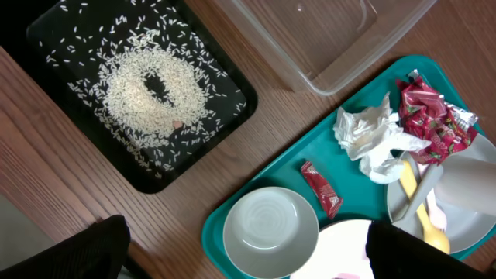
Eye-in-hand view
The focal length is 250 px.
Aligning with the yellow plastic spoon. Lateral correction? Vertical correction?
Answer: The offset is 264 mm to the right and 205 mm down.
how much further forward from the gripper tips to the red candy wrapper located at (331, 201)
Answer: Approximately 204 mm.
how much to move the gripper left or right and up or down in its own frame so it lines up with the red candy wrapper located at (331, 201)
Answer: In the end effector's frame, pointing the fingers straight at the red candy wrapper located at (331, 201) calls for a shift of 114 mm to the right and 157 mm down.
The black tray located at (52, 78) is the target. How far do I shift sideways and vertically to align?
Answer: Jog 246 mm to the left and 4 mm up.
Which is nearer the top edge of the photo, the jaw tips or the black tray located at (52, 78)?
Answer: The black tray located at (52, 78) is nearer the top of the photo than the jaw tips.
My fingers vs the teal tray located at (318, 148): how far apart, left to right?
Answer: Approximately 98 mm to the right.
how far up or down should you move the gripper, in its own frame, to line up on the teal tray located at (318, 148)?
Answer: For the arm to point straight at the teal tray located at (318, 148), its up/down shift in the gripper's frame is 94 mm down.
